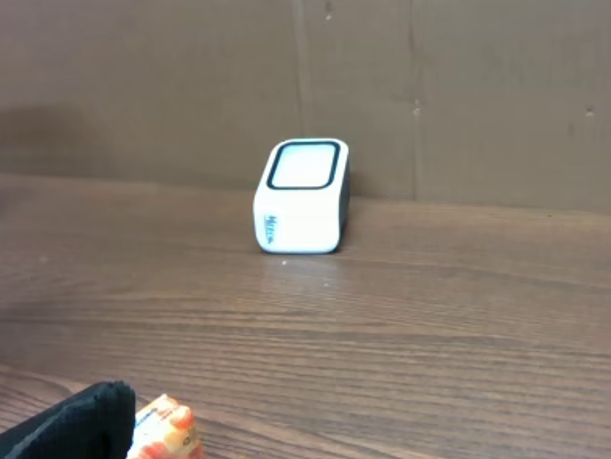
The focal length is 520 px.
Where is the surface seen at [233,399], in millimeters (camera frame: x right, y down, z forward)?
(-48, 117, 369)

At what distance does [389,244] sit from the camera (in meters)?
0.542

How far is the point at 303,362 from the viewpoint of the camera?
392mm

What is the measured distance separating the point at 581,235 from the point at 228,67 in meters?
0.472

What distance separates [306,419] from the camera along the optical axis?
342 millimetres

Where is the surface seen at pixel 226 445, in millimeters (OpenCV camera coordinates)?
(-47, 134, 332)

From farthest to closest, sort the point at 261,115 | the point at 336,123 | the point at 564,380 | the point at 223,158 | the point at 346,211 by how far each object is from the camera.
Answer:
the point at 223,158, the point at 261,115, the point at 336,123, the point at 346,211, the point at 564,380

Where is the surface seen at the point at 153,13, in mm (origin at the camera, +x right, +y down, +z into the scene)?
(-192, -278, 693)

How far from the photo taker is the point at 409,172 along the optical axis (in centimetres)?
62.9

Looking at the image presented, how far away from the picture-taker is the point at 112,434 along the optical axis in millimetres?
96

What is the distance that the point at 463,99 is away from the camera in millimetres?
561

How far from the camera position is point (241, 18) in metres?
0.641

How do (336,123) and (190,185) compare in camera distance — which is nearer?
(336,123)

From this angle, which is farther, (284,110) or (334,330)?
(284,110)

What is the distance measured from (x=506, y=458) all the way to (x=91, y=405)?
0.892 feet

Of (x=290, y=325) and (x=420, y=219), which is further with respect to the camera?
(x=420, y=219)

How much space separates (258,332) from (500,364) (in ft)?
0.634

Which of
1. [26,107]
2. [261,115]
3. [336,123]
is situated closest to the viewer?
[336,123]

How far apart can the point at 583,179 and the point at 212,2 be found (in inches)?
19.26

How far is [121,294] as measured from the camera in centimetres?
52.0

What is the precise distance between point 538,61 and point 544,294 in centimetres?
25.1

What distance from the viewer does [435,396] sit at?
13.45 inches

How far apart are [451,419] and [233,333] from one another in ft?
0.633
